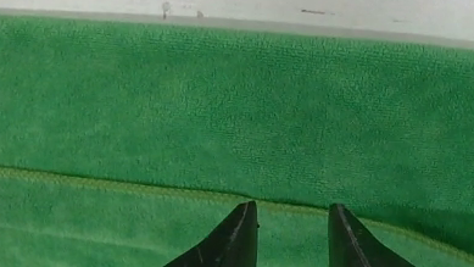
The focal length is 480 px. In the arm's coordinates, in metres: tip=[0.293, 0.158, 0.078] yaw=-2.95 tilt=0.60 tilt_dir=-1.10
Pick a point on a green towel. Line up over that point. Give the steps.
Green towel: at (73, 150)
Spot straight below the gripper: (319, 156)
Offset right in the picture ≈ -0.118 m
Offset up in the picture ≈ -0.004 m
Picture right, in the arm's axes = (cos(yaw), sin(yaw)) = (cos(-2.95), sin(-2.95)) = (-0.982, -0.190)
Picture up, in the arm's axes = (-sin(yaw), cos(yaw)) = (0.190, -0.982)
Move = offset right × picture right + offset up × picture up = -0.118 × (-0.982, -0.190) + (-0.004) × (0.190, -0.982) = (0.115, 0.026) m
Goal = tip + move = (0.293, 0.158) + (0.115, 0.026) = (0.408, 0.184) m
Distance to move = √(0.115² + 0.026²) = 0.118 m
Lined up already (within 0.02 m)? 0.118 ≥ 0.02, so no
